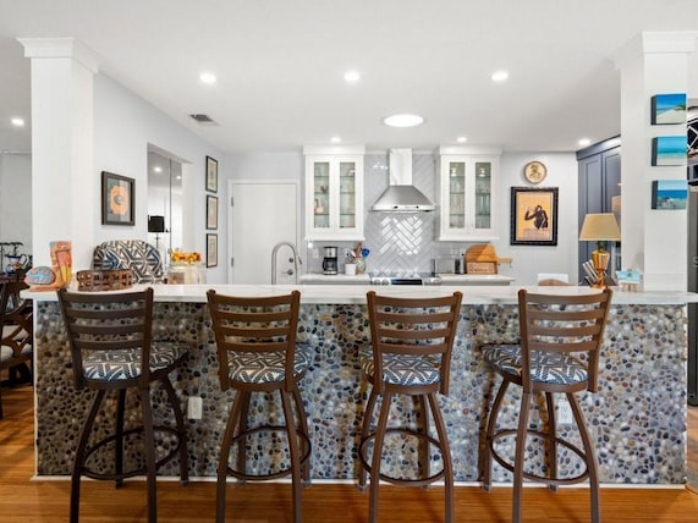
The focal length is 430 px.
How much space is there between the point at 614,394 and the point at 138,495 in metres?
2.52

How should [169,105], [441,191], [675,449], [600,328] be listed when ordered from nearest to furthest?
[600,328]
[675,449]
[169,105]
[441,191]

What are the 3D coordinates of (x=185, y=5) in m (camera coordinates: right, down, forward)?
(-0.80, -1.25, 2.14)

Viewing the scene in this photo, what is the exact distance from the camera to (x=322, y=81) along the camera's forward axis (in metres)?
3.06

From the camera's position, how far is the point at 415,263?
5362 millimetres

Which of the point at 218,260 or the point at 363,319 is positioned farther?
the point at 218,260

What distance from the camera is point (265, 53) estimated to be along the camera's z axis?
2635mm

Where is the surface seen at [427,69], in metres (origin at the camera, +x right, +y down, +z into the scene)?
(0.52, -1.26, 2.82)

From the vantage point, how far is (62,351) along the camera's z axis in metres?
2.36

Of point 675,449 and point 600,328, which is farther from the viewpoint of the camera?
point 675,449

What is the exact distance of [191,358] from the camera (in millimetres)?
2340

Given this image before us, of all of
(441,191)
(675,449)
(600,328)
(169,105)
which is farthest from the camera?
(441,191)

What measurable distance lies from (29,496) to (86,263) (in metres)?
1.28

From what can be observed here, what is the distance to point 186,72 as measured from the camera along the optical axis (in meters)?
2.96

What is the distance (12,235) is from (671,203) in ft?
23.1

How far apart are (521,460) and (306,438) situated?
1004mm

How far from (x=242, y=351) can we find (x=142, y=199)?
7.38ft

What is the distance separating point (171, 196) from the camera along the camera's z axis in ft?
16.0

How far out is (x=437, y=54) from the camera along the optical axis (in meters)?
2.61

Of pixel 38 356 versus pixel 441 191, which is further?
pixel 441 191

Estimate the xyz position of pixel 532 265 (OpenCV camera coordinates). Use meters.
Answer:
(2.31, 0.05, 5.35)

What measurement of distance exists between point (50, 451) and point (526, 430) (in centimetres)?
247

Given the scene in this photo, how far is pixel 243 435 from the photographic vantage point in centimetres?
206
